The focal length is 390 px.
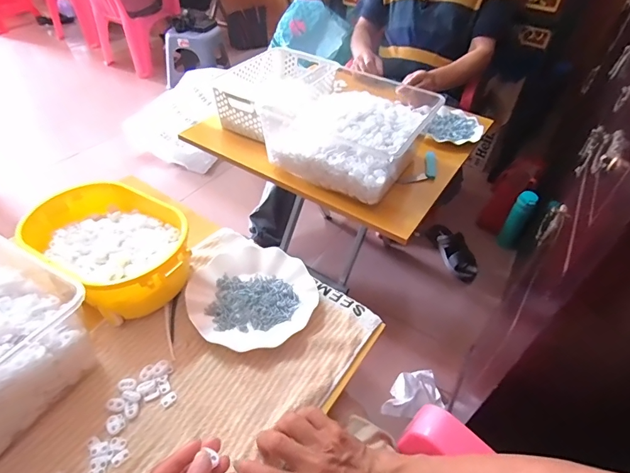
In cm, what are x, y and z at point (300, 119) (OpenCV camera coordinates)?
(-2.9, -24.2, 80.4)

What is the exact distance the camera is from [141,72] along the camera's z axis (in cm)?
230.1

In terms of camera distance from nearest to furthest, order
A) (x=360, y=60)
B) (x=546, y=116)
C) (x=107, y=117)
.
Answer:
(x=360, y=60), (x=546, y=116), (x=107, y=117)

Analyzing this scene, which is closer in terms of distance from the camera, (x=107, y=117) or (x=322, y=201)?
(x=322, y=201)

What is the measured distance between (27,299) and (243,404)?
0.910 feet

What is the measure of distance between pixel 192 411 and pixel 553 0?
1.552 m

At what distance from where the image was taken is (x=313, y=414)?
44.3cm

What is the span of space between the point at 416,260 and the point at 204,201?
863 mm

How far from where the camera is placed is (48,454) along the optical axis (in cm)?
42.7

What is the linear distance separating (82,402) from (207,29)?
2.037 meters

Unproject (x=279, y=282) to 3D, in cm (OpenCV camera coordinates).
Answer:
(-5.6, 7.2, 61.0)

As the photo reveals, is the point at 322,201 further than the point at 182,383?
Yes

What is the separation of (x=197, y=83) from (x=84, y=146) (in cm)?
62.9

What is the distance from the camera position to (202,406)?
1.562ft

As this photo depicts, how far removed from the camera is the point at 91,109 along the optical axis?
211.7cm

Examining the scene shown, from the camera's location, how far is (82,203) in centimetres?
61.8

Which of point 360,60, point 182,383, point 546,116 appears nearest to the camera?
point 182,383

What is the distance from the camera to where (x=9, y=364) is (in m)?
0.380

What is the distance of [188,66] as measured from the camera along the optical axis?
2403 mm

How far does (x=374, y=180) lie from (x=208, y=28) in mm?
1767

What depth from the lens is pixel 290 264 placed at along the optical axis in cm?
62.5

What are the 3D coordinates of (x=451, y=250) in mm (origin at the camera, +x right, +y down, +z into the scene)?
(460, 46, 1314)
